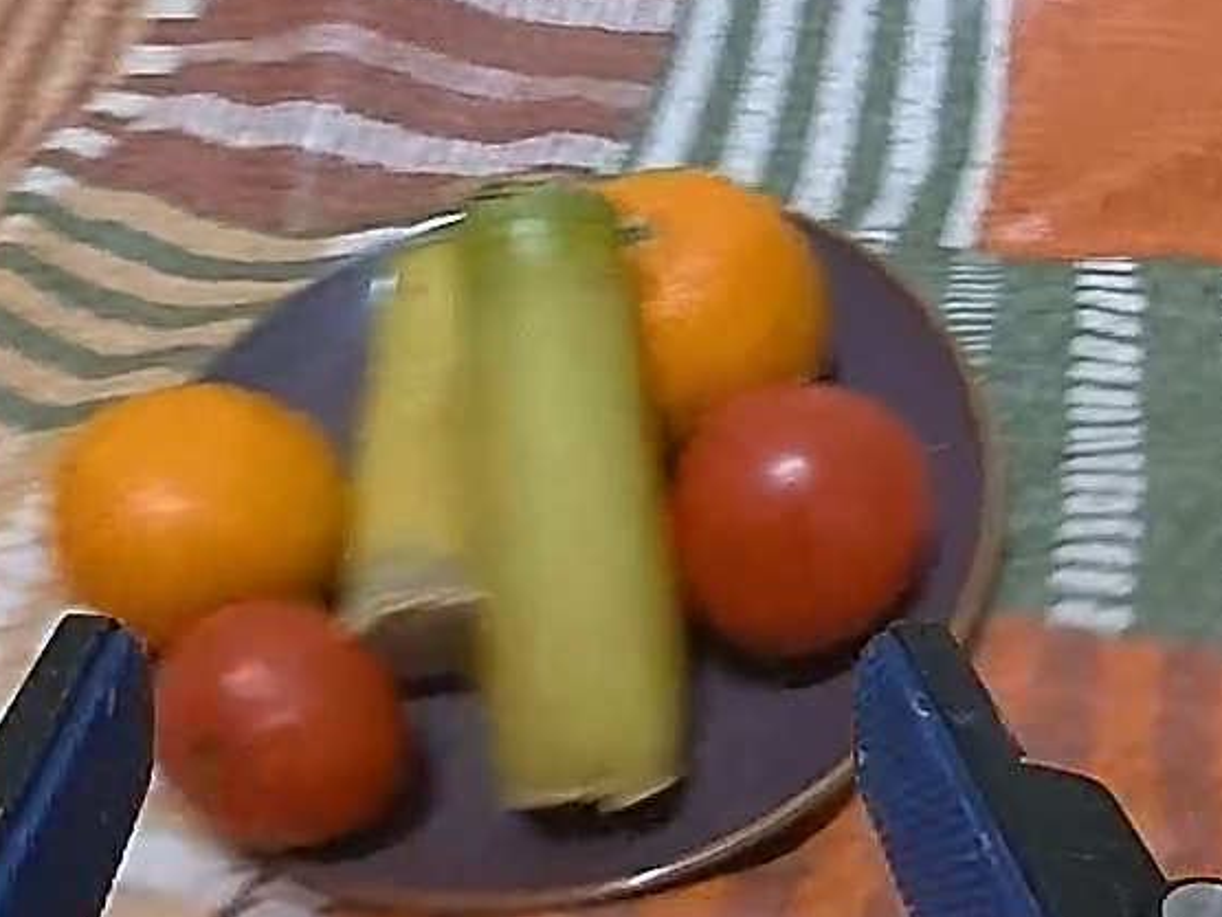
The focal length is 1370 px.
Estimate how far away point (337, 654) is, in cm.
22.7
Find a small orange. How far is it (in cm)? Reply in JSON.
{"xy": [198, 502], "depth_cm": 25.7}
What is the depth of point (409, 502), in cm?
26.0
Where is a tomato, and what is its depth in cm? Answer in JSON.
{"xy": [796, 502], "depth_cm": 23.0}
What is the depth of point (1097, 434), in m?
0.276
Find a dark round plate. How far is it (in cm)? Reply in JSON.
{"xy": [772, 739], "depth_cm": 23.0}
